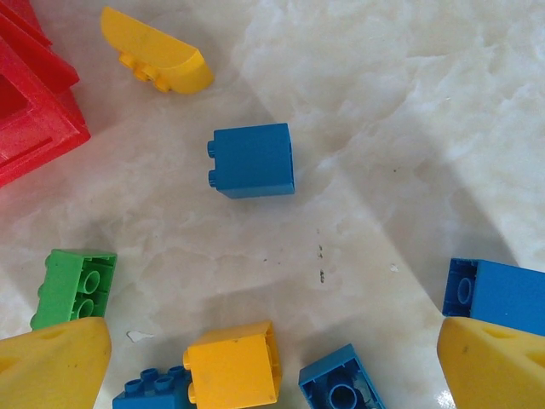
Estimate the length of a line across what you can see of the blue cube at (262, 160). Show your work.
Actual size ≈ 3.9 cm
Edges: (215, 164), (292, 158)
Size in the image = √((292 - 215)² + (164 - 158)²) = 77 px
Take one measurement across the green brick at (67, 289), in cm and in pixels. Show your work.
Actual size ≈ 3.7 cm
Edges: (41, 284), (108, 299)
Size in the image = √((108 - 41)² + (299 - 284)²) = 69 px
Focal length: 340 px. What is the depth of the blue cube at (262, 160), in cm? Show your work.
Distance from the camera = focal length · actual size / size in the image = 340 · 3.9 / 77 = 17.2 cm
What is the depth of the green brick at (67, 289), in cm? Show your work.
Distance from the camera = focal length · actual size / size in the image = 340 · 3.7 / 69 = 18.2 cm
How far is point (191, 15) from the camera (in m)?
0.22
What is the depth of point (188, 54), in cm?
17.9
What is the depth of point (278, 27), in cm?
21.0
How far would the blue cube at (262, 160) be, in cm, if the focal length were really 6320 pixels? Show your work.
Distance from the camera = focal length · actual size / size in the image = 6320 · 3.9 / 77 = 320.1 cm
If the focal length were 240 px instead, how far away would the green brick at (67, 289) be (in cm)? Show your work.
Distance from the camera = focal length · actual size / size in the image = 240 · 3.7 / 69 = 12.9 cm
